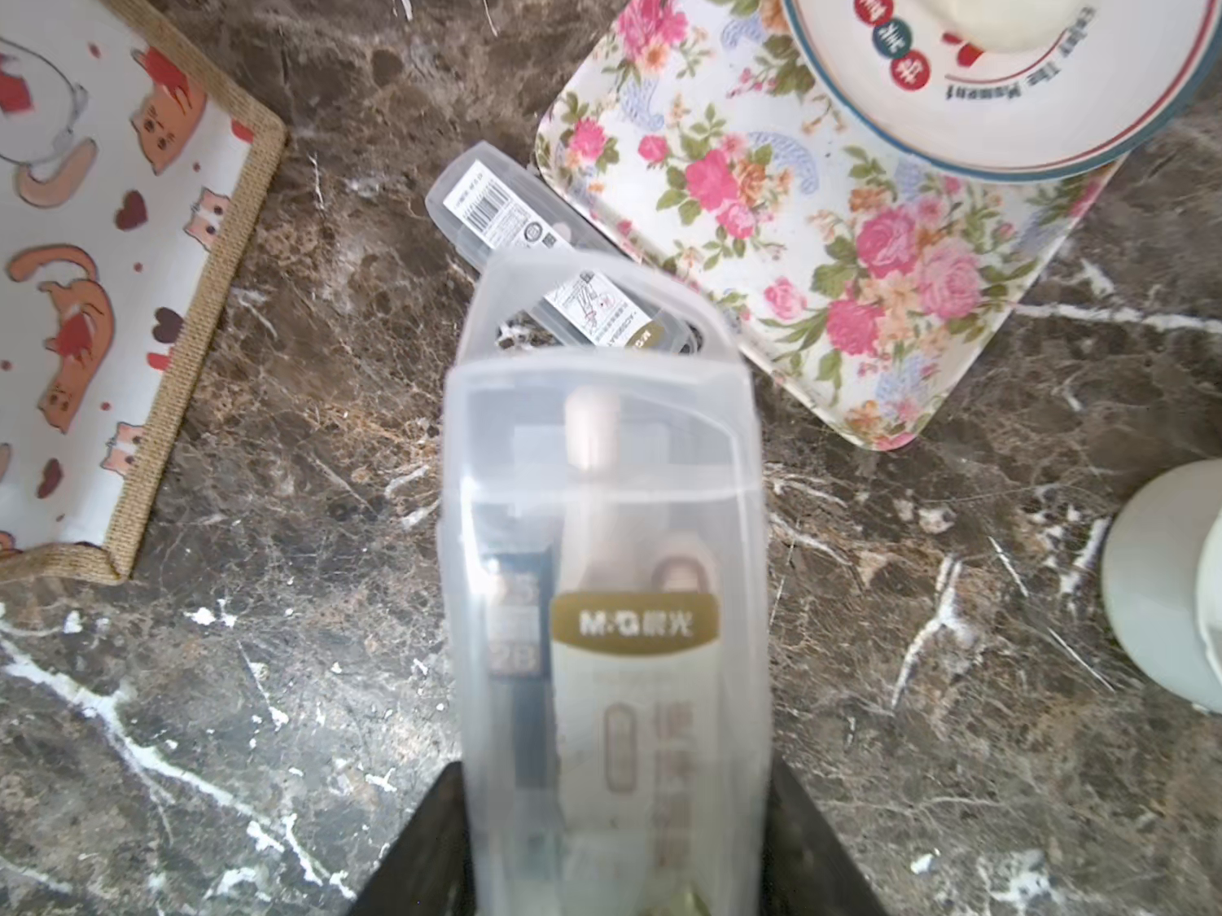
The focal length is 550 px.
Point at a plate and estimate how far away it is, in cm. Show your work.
Pixel: (1039, 114)
Opposite edges: (829, 87), (1197, 87)
Apparent size = 1197 - 829 = 368 px
Real size: about 15.5 cm
Distance from the camera = focal length * real size / apparent size = 550 * 15.5 / 368 = 23.2 cm
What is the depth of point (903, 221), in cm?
25.6
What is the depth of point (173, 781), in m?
0.258
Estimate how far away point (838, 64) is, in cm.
24.1
